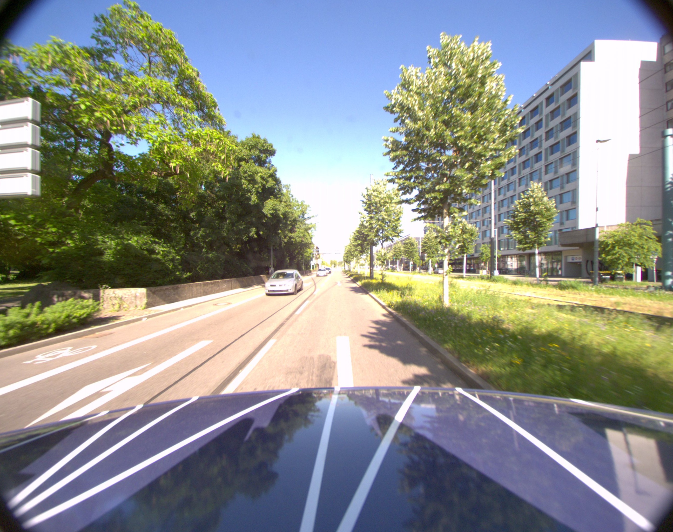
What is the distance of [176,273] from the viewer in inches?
473

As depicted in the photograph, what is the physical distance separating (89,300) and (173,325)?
3603mm

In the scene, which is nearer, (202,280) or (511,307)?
(511,307)

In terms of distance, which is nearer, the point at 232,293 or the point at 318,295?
the point at 318,295

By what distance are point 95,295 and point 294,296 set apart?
26.5ft

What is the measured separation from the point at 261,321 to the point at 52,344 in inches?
183

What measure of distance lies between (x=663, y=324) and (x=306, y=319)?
9502mm

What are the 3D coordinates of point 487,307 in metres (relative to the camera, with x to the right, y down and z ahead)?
(4.69, 1.22, 7.40)

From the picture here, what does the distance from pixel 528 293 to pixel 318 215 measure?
130ft

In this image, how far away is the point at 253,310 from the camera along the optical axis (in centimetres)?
954

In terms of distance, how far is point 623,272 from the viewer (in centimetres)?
2410

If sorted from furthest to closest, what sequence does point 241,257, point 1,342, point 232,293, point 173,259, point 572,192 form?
point 572,192 > point 241,257 > point 232,293 > point 173,259 > point 1,342

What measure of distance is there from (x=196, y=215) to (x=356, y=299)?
14750 millimetres

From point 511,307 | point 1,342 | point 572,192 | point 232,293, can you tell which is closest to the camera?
point 1,342

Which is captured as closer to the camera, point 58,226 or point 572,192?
point 58,226

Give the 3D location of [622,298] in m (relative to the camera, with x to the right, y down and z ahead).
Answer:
(12.66, 1.33, 10.50)

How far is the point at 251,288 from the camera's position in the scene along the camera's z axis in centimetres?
1898

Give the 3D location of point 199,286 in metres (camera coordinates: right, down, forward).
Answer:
(-7.32, 0.96, 12.49)

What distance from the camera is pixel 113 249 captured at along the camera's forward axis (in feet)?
31.3

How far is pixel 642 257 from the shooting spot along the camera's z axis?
77.6ft

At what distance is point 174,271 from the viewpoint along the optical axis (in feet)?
39.6

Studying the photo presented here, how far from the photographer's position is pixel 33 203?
534 cm

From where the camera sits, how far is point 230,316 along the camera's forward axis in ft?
28.5
